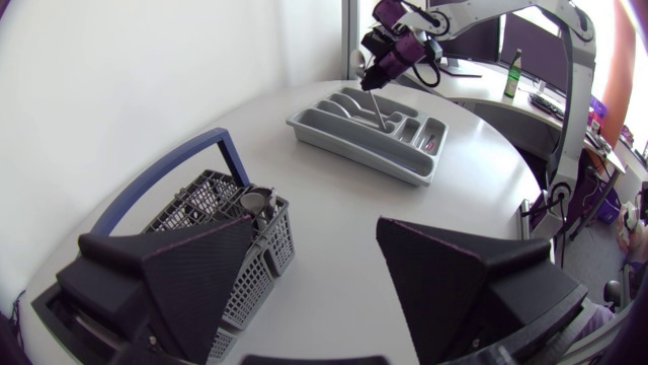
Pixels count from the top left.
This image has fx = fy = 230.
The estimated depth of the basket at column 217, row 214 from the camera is 248 mm.
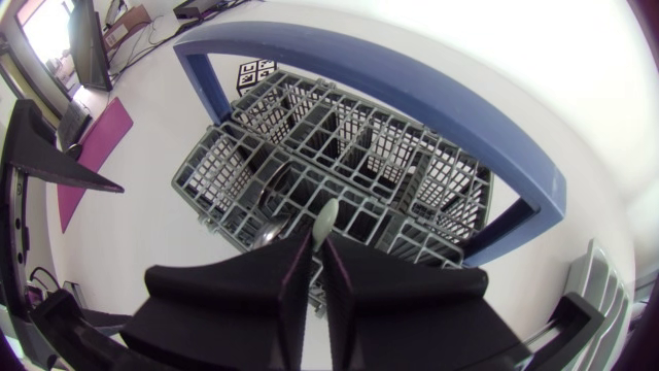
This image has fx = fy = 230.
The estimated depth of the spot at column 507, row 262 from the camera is 208 mm.
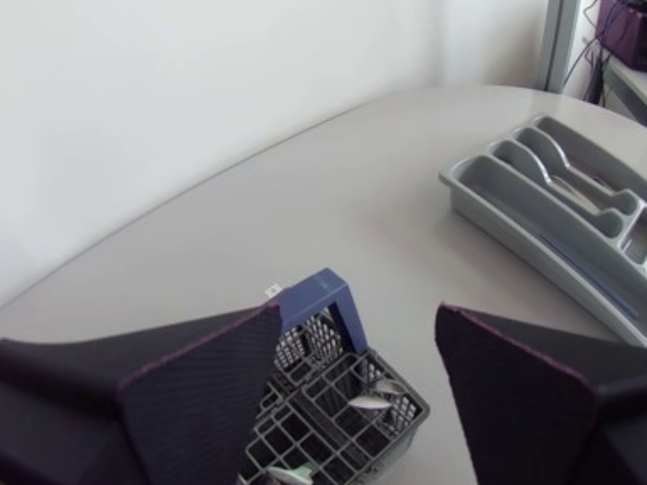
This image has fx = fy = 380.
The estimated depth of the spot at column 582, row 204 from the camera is 451 mm.
